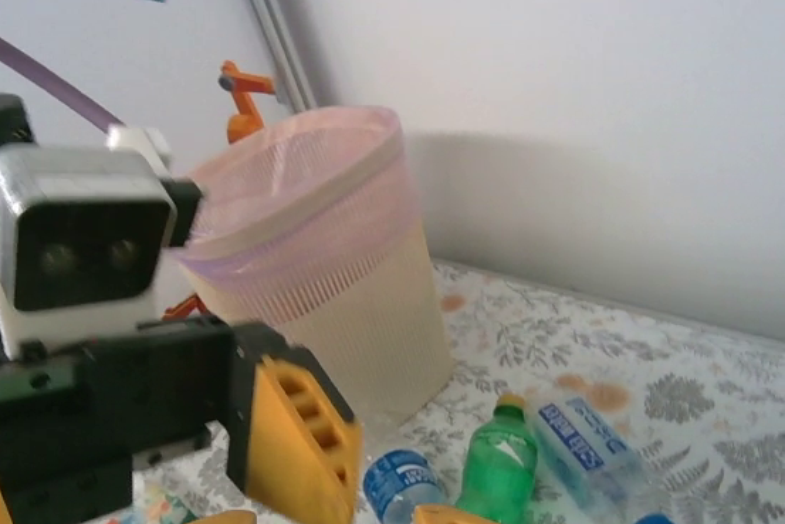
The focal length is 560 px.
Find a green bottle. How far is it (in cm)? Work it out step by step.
Pixel: (503, 456)
Edges: (469, 450), (535, 466)
Size in pixels = √((535 − 469)² + (466 − 450)²) = 68 px
Real size ≈ 5.7 cm
Distance from the camera = focal length × real size ÷ size in pixels = 560 × 5.7 ÷ 68 = 46.9 cm
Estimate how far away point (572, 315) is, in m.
0.665
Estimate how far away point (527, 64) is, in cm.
61.2
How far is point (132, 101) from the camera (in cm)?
74.2
